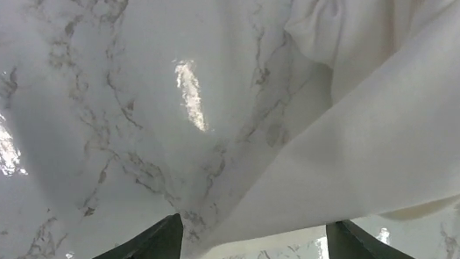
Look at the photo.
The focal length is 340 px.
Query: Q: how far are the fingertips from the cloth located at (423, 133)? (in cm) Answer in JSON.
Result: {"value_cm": 7.6}
